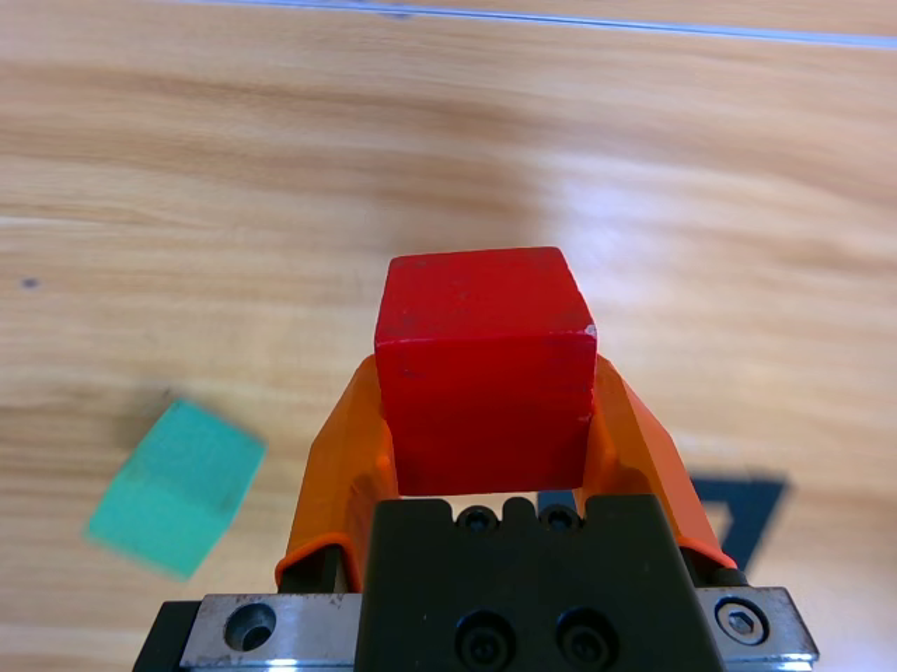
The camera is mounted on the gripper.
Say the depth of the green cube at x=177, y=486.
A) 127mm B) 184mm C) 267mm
B

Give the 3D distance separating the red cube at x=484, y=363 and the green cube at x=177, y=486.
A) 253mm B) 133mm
B

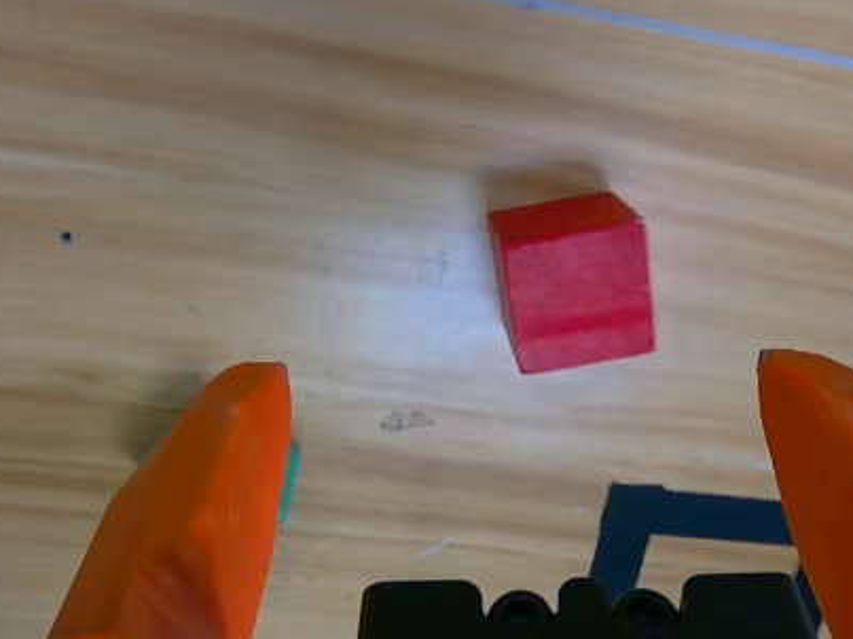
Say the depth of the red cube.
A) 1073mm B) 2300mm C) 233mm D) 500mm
C

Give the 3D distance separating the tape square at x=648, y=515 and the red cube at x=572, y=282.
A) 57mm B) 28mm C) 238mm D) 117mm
D

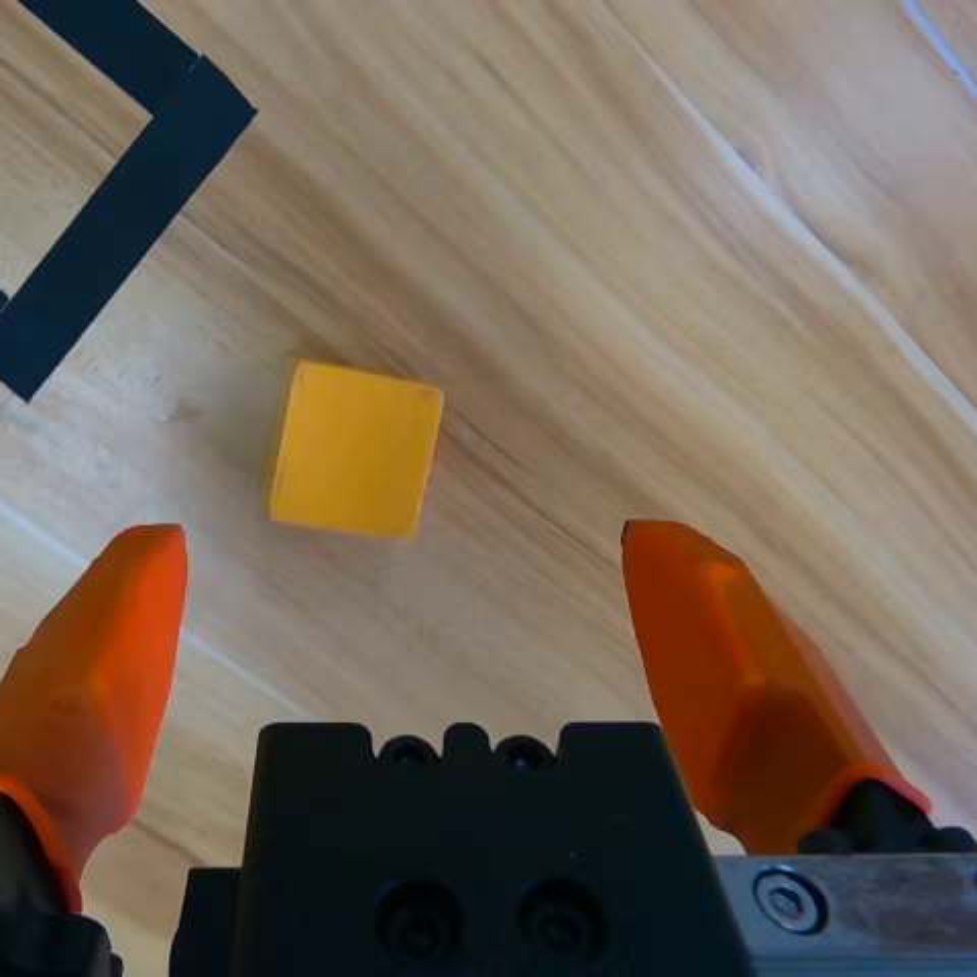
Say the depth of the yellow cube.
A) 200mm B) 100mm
A

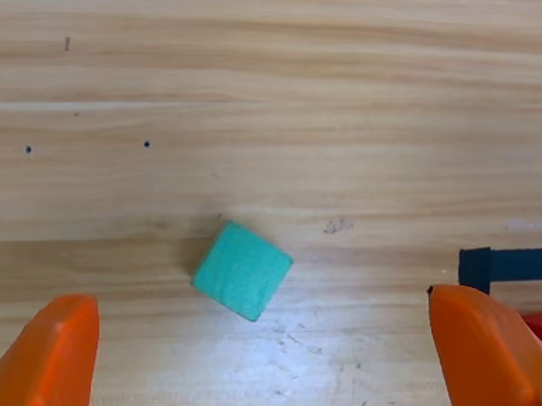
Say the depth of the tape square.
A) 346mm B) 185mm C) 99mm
A

